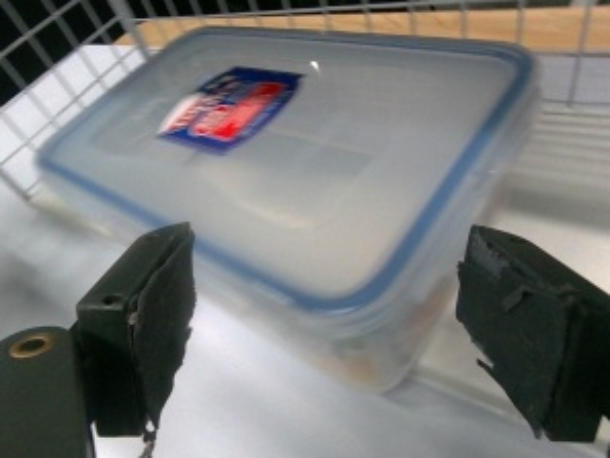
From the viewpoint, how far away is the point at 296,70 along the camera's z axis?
0.21 m

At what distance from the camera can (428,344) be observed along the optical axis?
0.17m

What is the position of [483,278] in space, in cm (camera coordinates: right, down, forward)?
(3.7, 1.0, 9.3)

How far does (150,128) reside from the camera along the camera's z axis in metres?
0.20

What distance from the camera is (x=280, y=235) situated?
5.86 inches

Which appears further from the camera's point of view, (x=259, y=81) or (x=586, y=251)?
(x=259, y=81)

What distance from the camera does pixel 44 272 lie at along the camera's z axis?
0.904 ft

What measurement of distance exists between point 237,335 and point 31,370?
0.15 m

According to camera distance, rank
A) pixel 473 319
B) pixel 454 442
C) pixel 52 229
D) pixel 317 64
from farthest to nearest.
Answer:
pixel 52 229, pixel 317 64, pixel 454 442, pixel 473 319

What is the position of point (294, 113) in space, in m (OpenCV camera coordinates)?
(-0.004, -0.048, 0.187)

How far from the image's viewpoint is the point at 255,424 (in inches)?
7.00

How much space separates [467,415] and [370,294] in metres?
0.07

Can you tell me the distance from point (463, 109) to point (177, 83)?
0.14m

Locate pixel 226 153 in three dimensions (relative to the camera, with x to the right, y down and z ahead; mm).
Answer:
(-32, -31, 181)

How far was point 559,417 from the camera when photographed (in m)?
0.07

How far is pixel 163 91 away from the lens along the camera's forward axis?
0.726 feet

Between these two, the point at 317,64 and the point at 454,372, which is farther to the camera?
the point at 317,64

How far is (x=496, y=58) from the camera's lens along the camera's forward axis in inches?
7.13

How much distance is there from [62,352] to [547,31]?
325 millimetres

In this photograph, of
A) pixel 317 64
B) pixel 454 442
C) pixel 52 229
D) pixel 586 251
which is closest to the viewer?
pixel 454 442

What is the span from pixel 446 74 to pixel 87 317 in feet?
0.54

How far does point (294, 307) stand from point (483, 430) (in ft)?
0.28

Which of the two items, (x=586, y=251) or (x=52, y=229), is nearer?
(x=586, y=251)
